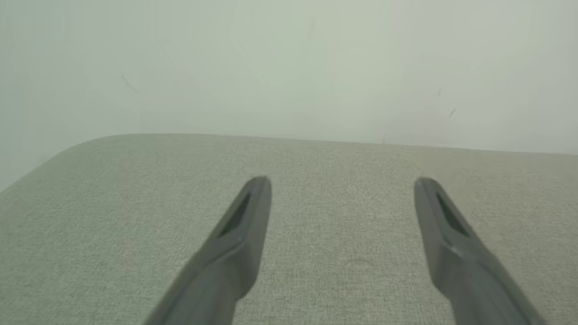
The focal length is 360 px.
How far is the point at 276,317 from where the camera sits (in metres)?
0.233

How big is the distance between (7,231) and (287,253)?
9.82 inches

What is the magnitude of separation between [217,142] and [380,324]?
32.8 centimetres

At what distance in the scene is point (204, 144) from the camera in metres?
0.481

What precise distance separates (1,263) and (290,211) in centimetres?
23.0

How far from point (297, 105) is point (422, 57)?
23.8 centimetres

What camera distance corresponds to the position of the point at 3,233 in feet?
1.083

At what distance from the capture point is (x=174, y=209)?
34.1cm

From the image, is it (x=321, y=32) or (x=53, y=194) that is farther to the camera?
(x=321, y=32)

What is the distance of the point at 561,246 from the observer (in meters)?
0.279

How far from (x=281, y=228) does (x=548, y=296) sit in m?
0.212

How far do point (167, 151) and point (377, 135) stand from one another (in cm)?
38.9

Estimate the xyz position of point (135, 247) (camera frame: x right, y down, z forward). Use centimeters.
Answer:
(-12.2, 6.9, 29.7)

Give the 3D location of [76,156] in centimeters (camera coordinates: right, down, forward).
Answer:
(-25.7, -0.7, 46.3)

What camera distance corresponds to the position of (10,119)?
71.7 centimetres

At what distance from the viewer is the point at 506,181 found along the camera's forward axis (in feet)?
1.253

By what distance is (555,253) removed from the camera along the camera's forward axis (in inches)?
10.69

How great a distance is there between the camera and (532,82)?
1.998 feet

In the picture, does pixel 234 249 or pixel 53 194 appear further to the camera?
pixel 53 194

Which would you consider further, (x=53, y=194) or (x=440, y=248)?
(x=53, y=194)

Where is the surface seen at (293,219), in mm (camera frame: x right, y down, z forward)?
(5, 50, 318)

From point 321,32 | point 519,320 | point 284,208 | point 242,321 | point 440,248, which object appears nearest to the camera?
point 519,320

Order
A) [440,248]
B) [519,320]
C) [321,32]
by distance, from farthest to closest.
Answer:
1. [321,32]
2. [440,248]
3. [519,320]
